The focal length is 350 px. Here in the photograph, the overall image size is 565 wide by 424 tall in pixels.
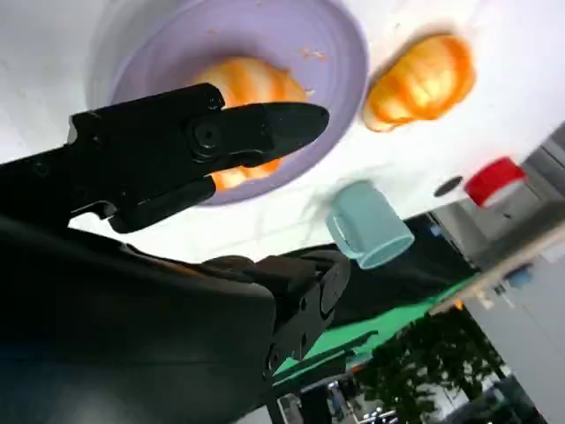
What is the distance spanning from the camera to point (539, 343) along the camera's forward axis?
2053 mm

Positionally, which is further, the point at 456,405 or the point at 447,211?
the point at 456,405

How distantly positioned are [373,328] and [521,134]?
0.64 m

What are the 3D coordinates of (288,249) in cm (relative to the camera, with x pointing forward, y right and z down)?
(55.3, 0.8, 5.4)

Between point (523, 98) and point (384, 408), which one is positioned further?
point (384, 408)

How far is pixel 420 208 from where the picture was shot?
65.9 centimetres

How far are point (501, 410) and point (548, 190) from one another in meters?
3.22

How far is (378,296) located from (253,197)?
651 millimetres

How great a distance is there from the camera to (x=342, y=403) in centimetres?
437.1

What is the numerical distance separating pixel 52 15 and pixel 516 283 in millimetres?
2425

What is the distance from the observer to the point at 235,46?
225 mm

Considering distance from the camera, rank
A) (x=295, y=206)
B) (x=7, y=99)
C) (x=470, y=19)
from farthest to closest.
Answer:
(x=295, y=206) > (x=470, y=19) > (x=7, y=99)

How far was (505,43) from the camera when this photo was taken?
1.149 feet

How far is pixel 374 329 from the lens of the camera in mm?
1028

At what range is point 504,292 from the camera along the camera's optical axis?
215.2 centimetres

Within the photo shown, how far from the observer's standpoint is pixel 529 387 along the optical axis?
84.12 inches

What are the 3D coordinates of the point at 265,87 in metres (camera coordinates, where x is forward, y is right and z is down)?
(0.221, -0.011, -0.082)

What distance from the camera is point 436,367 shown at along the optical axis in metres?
3.67

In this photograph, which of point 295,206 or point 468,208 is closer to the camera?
point 295,206

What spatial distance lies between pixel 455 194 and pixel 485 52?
379 millimetres

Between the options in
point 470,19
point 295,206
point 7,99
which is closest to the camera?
point 7,99

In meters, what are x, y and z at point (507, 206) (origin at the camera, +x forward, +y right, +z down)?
(2.020, 1.320, -0.055)

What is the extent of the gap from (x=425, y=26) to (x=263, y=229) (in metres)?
0.29
